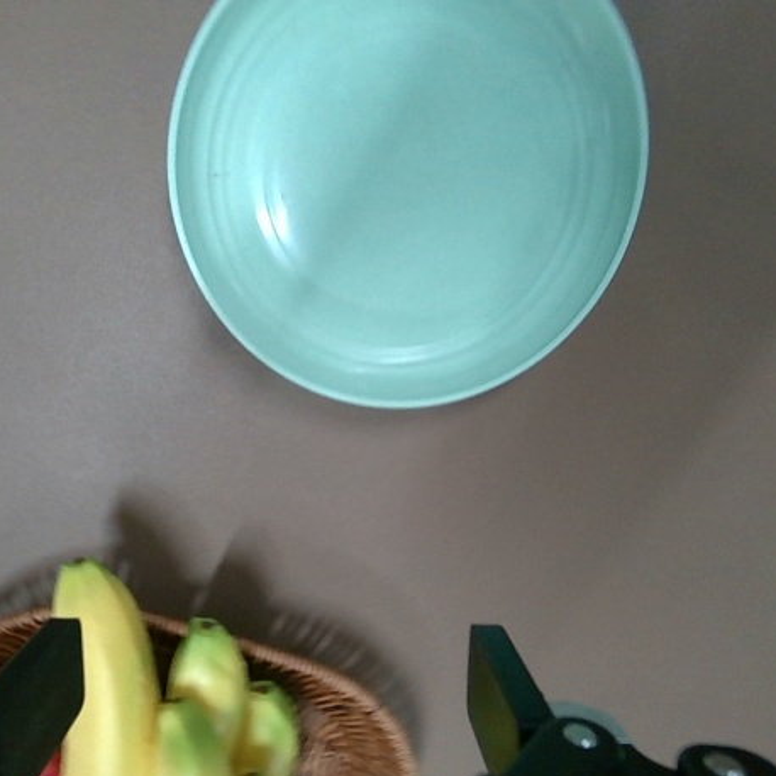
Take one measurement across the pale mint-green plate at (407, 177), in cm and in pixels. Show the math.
Actual size ≈ 19.5 cm
Opposite edges: (171, 204), (639, 204)
Size in the image = 639 - 171 = 468 px
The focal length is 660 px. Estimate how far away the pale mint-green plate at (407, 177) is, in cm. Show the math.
Depth = focal length * actual size / size in the image = 660 * 19.5 / 468 = 27.5 cm
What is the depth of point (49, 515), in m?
0.339
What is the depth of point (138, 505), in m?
0.340
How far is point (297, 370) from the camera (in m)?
0.296
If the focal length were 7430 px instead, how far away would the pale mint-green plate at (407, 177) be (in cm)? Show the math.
Depth = focal length * actual size / size in the image = 7430 * 19.5 / 468 = 309.6 cm
